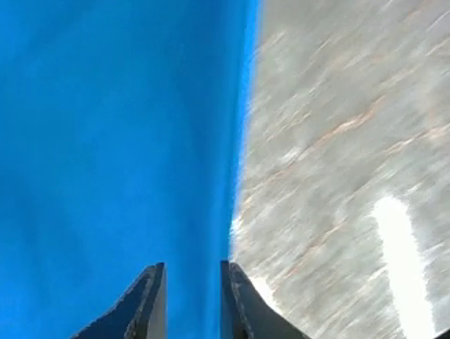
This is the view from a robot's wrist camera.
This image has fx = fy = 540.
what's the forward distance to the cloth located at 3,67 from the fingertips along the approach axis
3.3 inches.

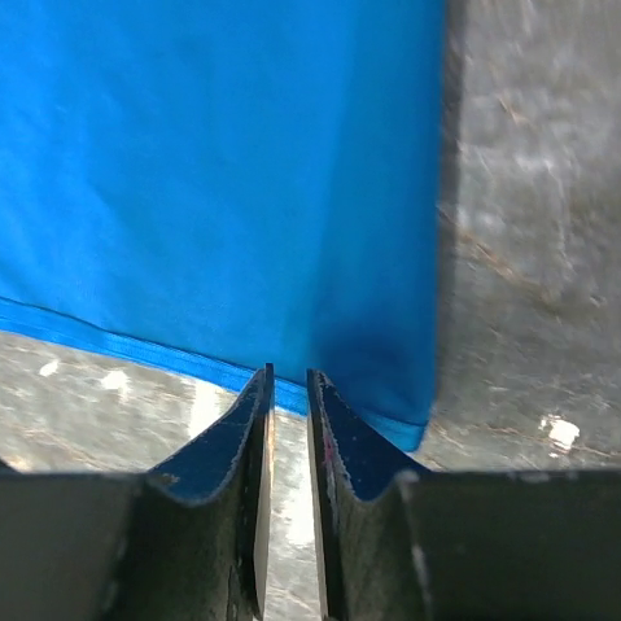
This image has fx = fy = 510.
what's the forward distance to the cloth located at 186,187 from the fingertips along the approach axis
2.2 inches.

